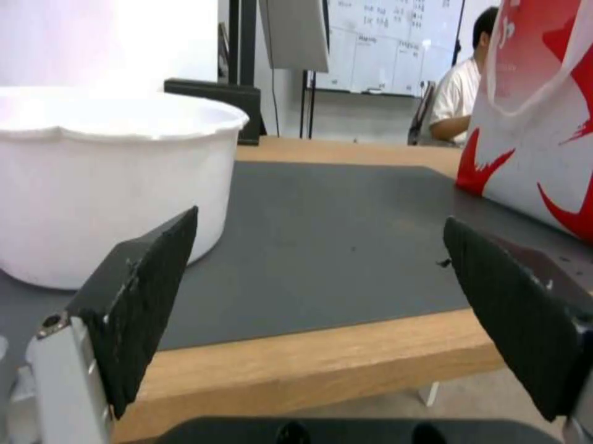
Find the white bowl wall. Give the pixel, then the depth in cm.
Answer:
(92, 197), 21.5 cm

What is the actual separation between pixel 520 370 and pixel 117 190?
240mm

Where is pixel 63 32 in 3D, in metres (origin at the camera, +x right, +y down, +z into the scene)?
(-0.515, -0.321, 0.663)

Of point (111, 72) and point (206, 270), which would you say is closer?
point (206, 270)

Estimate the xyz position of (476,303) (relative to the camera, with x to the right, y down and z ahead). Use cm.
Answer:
(6.3, 2.1, 10.4)

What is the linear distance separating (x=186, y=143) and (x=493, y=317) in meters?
0.21

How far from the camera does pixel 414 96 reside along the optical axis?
3.14 m

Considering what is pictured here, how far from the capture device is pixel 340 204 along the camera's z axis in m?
0.45

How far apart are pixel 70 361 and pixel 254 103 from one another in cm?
66.1

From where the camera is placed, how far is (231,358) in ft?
0.69

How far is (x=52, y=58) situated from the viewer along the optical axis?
0.67 m

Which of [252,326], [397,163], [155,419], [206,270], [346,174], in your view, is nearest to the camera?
[155,419]

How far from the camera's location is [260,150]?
689 millimetres

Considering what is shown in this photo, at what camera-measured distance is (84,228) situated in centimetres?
22.4

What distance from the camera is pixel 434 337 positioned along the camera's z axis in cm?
24.7

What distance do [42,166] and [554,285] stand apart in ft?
0.88

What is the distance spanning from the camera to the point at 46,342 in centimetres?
6.6

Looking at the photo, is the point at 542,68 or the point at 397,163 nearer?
the point at 542,68
